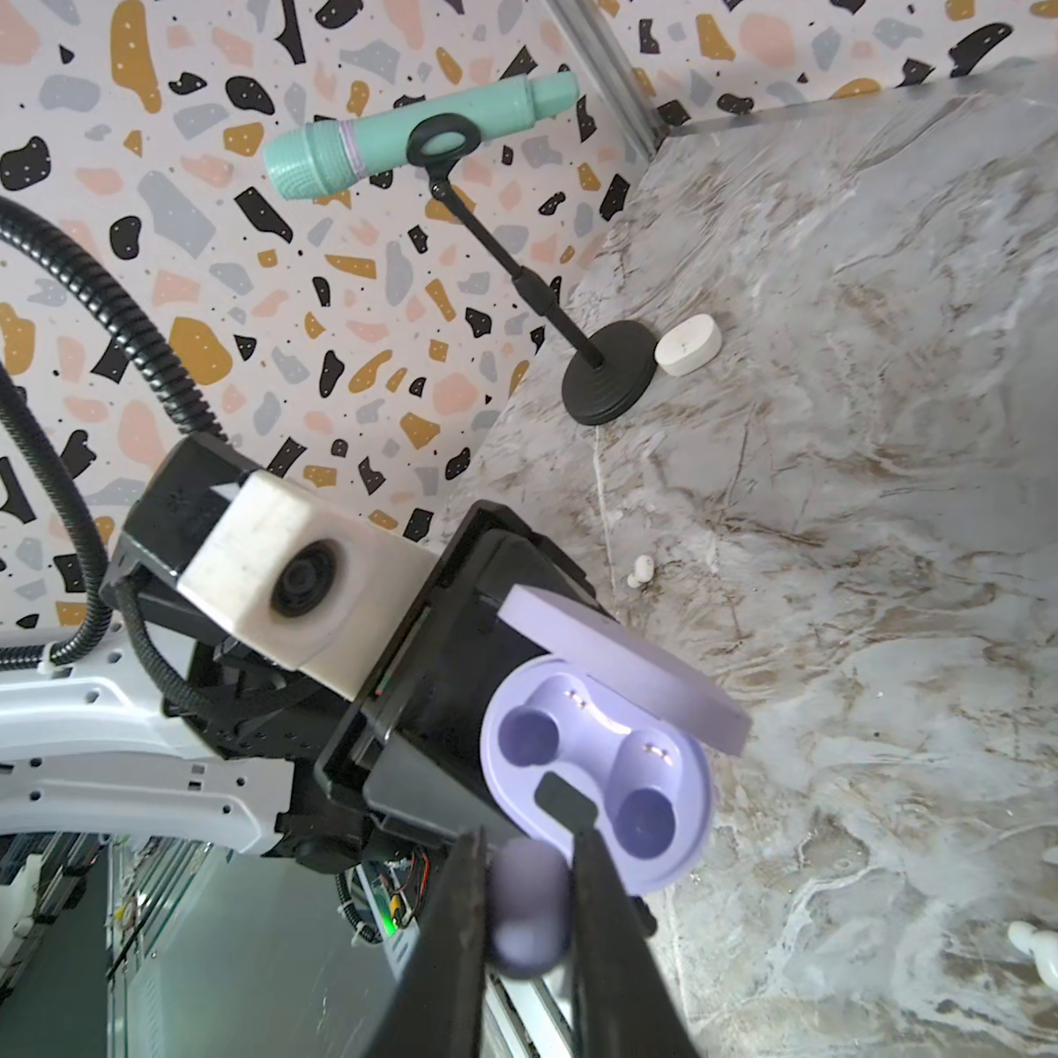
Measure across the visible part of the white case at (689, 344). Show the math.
True size ≈ 6.1 cm
Endpoints: (657, 363), (719, 329)
Size in the image = √((719 − 657)² + (363 − 329)²) = 71 px
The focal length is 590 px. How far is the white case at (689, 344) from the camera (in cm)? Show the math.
Depth = focal length × true size ÷ size in the image = 590 × 6.1 ÷ 71 = 50.7 cm
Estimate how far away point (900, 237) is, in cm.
46.9
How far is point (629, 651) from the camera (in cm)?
12.3
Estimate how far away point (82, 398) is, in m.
0.583
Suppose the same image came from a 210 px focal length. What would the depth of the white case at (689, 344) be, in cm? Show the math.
Depth = focal length × true size ÷ size in the image = 210 × 6.1 ÷ 71 = 18.0 cm
